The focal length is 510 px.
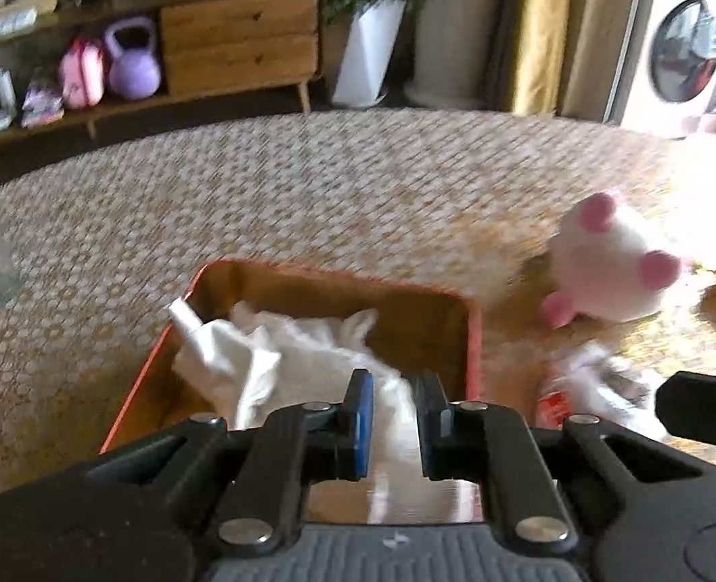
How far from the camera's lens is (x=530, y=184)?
1.737ft

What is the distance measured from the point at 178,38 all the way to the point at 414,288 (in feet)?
4.564

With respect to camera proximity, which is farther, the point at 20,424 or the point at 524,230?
the point at 524,230

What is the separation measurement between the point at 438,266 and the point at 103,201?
13.96 inches

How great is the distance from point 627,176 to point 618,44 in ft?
3.854

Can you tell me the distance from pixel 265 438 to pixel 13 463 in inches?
11.76

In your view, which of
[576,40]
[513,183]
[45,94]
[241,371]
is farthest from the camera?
[576,40]

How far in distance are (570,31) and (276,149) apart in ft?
4.493

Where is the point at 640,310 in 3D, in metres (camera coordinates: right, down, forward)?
(0.212, 0.018, 0.340)

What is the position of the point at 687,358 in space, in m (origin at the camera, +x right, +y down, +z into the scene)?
(0.268, 0.060, 0.350)

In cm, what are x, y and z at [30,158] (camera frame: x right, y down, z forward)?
(-114.2, -43.2, 143.8)

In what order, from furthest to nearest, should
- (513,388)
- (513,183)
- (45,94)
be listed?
1. (45,94)
2. (513,183)
3. (513,388)

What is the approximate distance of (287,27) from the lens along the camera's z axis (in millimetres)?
1426

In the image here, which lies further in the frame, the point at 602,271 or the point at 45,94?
the point at 45,94

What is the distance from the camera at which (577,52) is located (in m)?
1.449

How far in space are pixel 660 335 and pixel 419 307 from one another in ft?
0.716

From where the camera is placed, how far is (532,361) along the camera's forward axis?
1.158ft

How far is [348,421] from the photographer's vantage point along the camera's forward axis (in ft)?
0.337

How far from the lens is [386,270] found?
422 mm

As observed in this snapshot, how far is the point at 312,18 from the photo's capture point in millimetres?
1434

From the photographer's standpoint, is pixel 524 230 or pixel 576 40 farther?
pixel 576 40

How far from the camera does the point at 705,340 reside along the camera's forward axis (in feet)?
1.190

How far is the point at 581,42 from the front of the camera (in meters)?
1.420
